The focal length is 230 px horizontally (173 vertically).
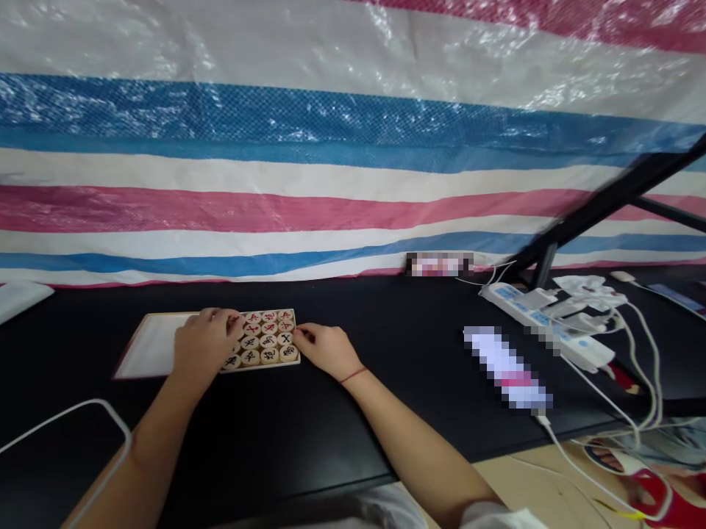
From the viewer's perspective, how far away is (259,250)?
1.161 feet

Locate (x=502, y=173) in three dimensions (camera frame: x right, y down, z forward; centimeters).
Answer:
(21.0, -17.2, 35.8)

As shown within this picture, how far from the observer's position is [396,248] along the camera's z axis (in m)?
0.492

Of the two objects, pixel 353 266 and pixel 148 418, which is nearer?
pixel 148 418

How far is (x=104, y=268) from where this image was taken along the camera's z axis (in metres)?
0.340

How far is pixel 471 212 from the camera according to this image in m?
0.448

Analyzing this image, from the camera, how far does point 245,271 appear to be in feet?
1.273

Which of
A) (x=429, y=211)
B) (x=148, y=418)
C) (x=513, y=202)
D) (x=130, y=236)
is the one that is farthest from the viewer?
(x=513, y=202)

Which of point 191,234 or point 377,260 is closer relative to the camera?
point 191,234

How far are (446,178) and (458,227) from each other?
0.195 meters

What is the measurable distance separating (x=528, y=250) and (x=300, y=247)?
0.552 m

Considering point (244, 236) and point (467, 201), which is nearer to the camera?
point (244, 236)

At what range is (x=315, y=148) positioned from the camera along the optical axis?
0.235 m

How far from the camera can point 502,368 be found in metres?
0.462

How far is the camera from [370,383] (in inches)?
12.03

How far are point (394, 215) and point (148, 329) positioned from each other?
0.464 metres

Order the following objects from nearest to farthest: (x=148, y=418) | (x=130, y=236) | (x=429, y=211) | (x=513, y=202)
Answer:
(x=148, y=418)
(x=130, y=236)
(x=429, y=211)
(x=513, y=202)

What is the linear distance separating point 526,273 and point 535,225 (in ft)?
0.616

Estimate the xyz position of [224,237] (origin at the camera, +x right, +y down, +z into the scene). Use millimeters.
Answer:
(-191, -53, 322)

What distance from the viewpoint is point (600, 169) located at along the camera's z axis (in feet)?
1.397

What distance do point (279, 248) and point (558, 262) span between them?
732mm

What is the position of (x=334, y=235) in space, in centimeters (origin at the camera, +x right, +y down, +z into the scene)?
(-3.3, -6.4, 37.7)

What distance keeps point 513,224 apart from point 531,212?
0.039 metres
